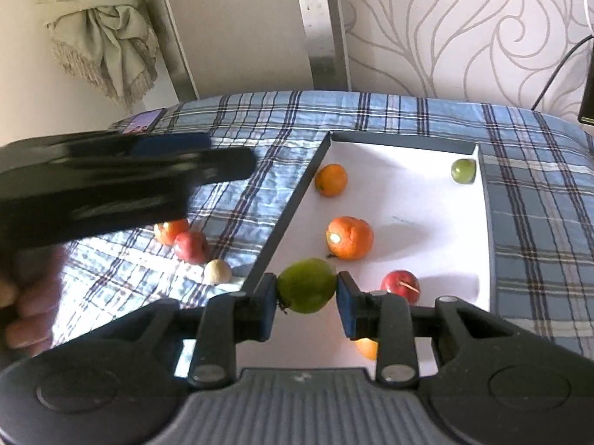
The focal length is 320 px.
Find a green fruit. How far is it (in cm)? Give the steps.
Position in the image: (305, 284)
Edges: (306, 259), (306, 313)
Size in pixels = 313 - 259 = 54 px
Real size ~ 2.4 cm
Distance = focal length * real size / size in pixels = 320 * 2.4 / 54 = 14.2 cm
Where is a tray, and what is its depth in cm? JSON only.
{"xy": [430, 223], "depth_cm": 28.7}
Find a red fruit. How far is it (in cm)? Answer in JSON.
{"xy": [399, 282], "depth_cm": 21.3}
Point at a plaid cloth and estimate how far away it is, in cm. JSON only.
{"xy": [568, 262], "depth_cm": 22.1}
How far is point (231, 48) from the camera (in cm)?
57.6
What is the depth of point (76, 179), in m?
0.094
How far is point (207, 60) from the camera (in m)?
0.609
